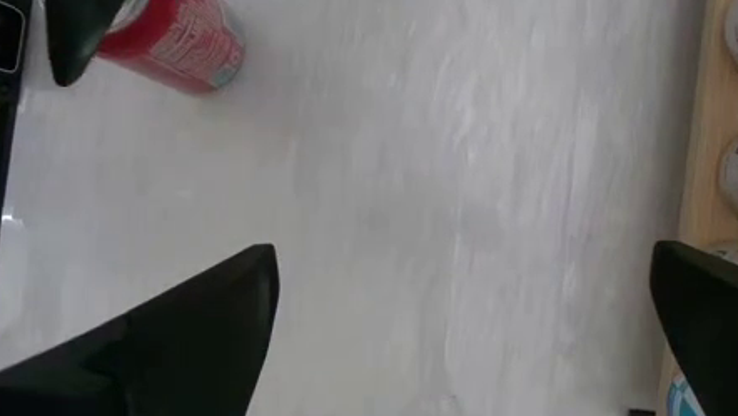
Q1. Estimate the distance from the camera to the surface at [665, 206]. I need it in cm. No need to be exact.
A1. 35

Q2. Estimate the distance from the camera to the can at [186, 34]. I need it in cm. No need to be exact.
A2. 27

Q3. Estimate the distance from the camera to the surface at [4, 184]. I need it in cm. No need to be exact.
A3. 38

